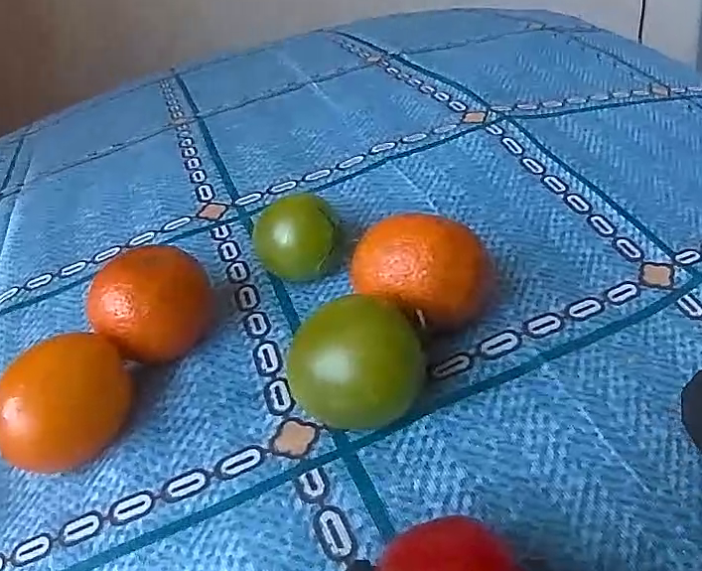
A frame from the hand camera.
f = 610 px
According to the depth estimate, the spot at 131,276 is 17.2 cm from the camera.
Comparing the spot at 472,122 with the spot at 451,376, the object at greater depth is the spot at 472,122.
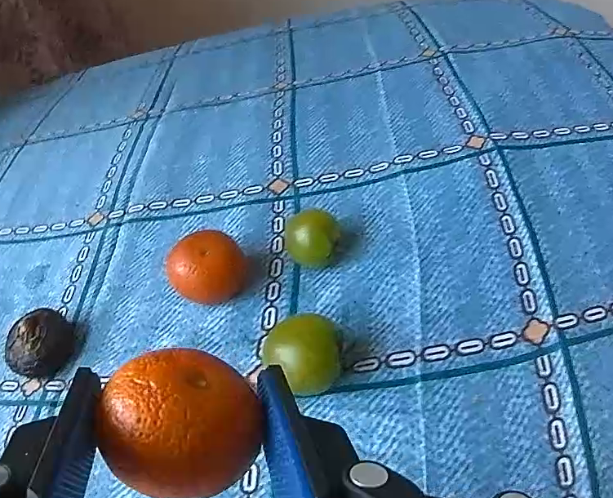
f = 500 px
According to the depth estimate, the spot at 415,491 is 7.5 cm from the camera.
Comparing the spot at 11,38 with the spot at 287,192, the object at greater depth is the spot at 11,38.
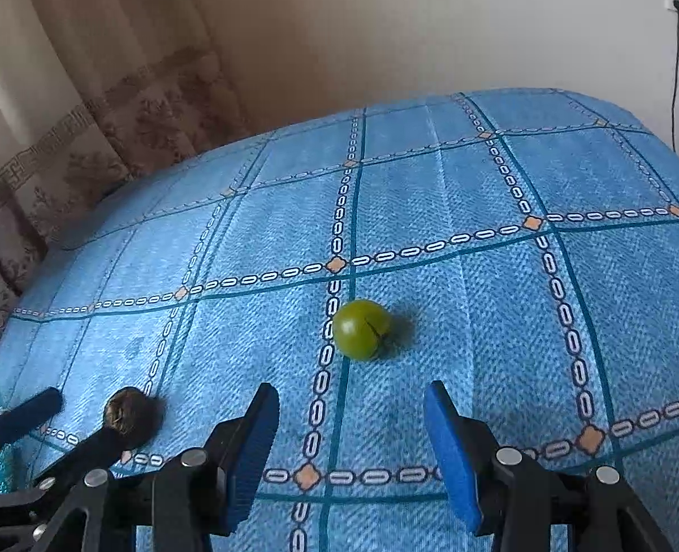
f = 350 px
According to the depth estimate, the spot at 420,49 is 82.0 cm from the camera.
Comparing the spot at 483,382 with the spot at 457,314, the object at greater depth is the spot at 457,314.
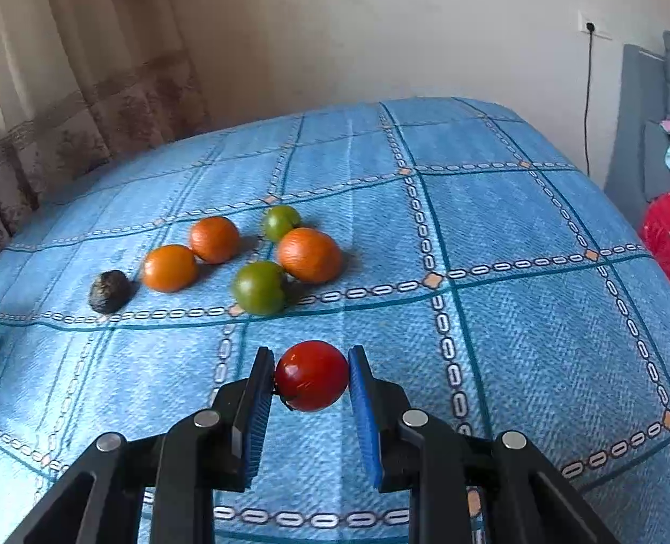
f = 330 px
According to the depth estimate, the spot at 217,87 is 99.3 cm from the camera.
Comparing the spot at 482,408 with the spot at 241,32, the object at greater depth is the spot at 241,32.
